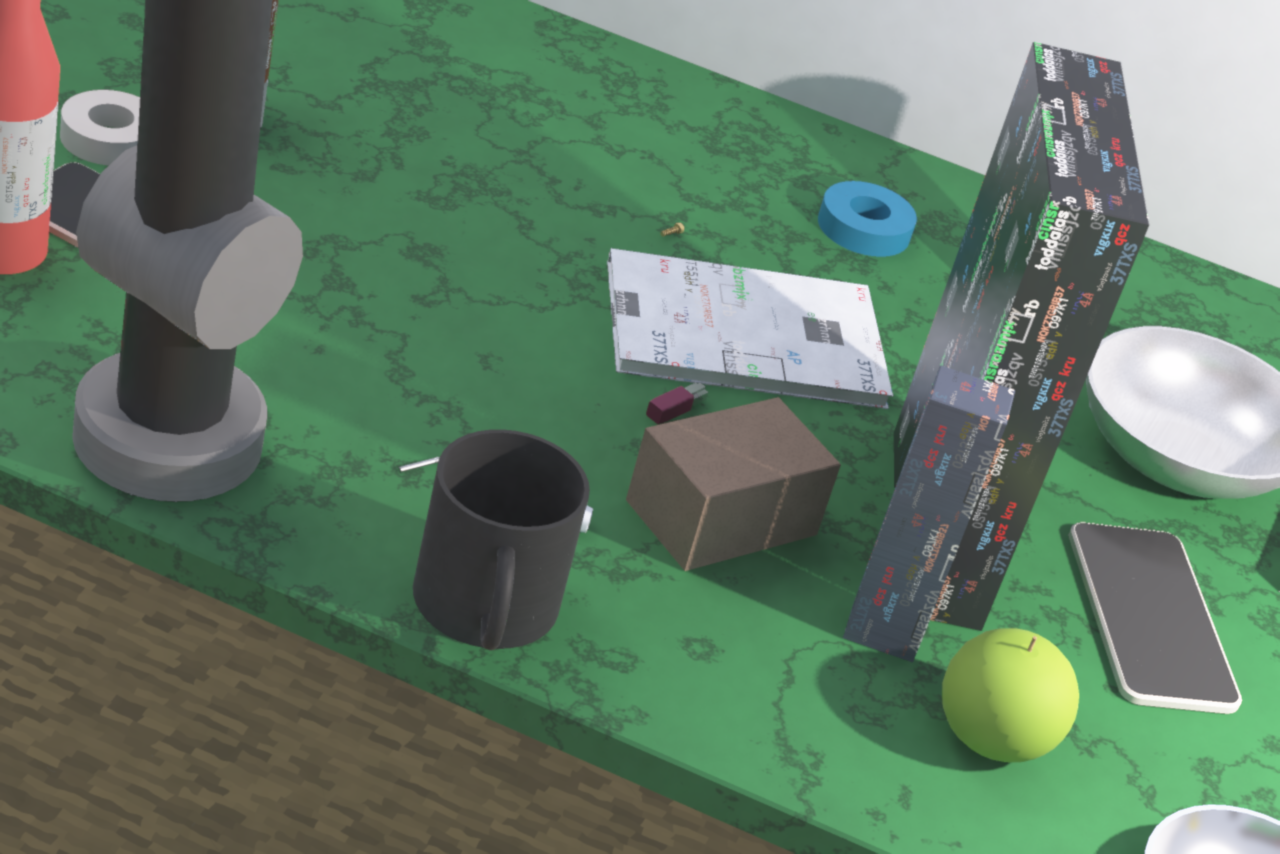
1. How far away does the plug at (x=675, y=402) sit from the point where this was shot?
153 cm
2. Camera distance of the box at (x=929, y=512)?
133 cm
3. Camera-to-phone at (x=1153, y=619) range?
147 cm
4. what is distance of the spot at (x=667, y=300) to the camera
162 cm
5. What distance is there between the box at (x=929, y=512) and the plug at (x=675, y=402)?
25 cm
